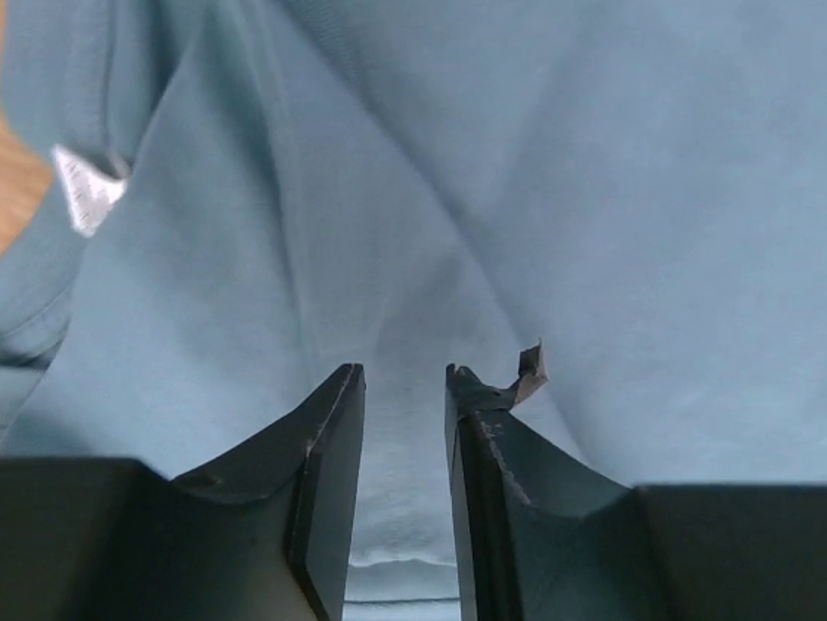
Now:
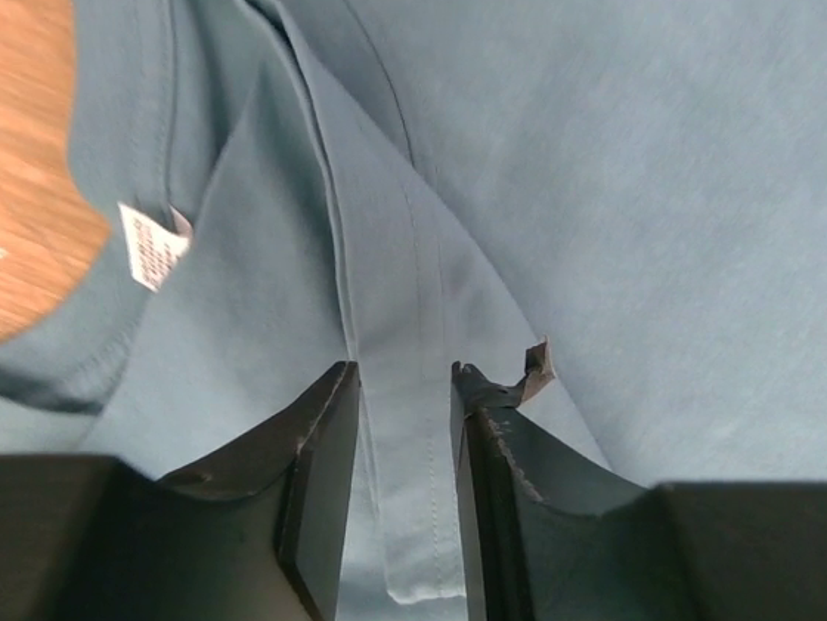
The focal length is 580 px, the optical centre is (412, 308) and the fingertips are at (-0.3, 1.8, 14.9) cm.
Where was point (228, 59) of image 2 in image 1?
out of view
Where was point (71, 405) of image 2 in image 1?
[18, 361]
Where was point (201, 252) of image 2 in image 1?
[140, 199]
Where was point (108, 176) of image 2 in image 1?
[42, 116]
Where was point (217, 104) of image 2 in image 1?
[159, 41]
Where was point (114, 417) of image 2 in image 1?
[59, 373]
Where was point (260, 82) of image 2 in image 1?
[206, 17]
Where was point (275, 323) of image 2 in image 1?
[221, 277]
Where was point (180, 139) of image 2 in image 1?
[118, 78]
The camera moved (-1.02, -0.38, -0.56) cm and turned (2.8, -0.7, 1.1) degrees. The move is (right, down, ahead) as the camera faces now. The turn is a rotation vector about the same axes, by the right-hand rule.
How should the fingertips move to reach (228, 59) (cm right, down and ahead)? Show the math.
Match in image 1: out of view, so can't triangulate
Depth ~ 14.4 cm
Right of the camera = (x - centre x) * depth / focal length = (228 - 412) * 14.4 / 580 = -4.6 cm
Down from the camera = (y - centre y) * depth / focal length = (59 - 308) * 14.4 / 580 = -6.2 cm
From the fingertips = (right, down, depth) - fingertips = (-4.6, -6.2, 14.4) - (-0.3, 1.8, 14.9) = (-4.3, -8.0, -0.5) cm
Between the fingers? no
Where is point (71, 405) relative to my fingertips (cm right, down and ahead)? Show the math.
Match in image 1: (18, 361)
Lens distortion: small
Without the rotation = (18, 361) rotated by (-2.8, 0.7, -1.1) degrees = (27, 397)
Parallax in x = 27 - 71 = -44 px
Pixels from centre = 27 - 412 = -385 px
Depth = (focal length * move right - pixels from centre * move ahead) / parallax = (580 * (-1.02) - (-385) * (-0.56)) / (-44) = (-591.6 - 215.6) / (-44) = -807.2 / (-44) = 18.3 cm
Right of the camera = (x - centre x) * depth / focal length = (71 - 412) * 18.3 / 580 = -10.8 cm
Down from the camera = (y - centre y) * depth / focal length = (405 - 308) * 18.3 / 580 = 3.1 cm
From the fingertips = (right, down, depth) - fingertips = (-10.8, 3.1, 18.3) - (-0.3, 1.8, 14.9) = (-10.5, 1.3, 3.4) cm
Between the fingers? no
